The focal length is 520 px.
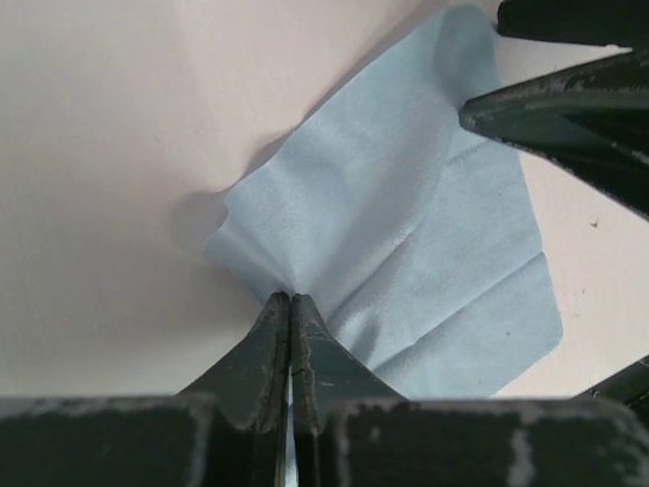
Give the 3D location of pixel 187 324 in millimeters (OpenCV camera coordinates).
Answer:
(-38, 22, 141)

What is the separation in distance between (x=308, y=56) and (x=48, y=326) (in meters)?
0.101

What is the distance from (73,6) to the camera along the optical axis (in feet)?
0.395

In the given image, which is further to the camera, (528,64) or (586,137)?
(528,64)

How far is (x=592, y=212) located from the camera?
0.706ft

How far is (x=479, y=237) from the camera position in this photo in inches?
7.37

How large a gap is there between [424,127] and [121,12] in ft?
0.315

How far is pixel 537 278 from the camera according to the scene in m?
0.203

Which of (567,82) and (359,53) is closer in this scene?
(567,82)

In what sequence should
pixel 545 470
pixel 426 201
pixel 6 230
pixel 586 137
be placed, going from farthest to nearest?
pixel 426 201
pixel 586 137
pixel 6 230
pixel 545 470

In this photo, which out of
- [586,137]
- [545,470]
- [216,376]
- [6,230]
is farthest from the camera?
[586,137]

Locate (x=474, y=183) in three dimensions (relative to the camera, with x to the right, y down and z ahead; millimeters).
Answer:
(52, -21, 184)

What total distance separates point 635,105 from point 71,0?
13.2 cm

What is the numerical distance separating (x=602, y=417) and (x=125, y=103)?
0.125 meters

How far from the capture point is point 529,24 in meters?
0.174

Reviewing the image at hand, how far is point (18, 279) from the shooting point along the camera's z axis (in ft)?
0.396

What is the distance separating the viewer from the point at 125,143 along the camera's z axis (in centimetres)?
12.9

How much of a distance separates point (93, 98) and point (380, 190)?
0.086m

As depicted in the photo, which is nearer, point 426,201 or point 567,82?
point 567,82

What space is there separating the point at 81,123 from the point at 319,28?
0.235 feet

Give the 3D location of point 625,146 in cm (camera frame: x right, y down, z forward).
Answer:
(7.7, -2.5, 13.8)

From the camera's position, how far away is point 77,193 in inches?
4.92

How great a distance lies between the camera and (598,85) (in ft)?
0.413
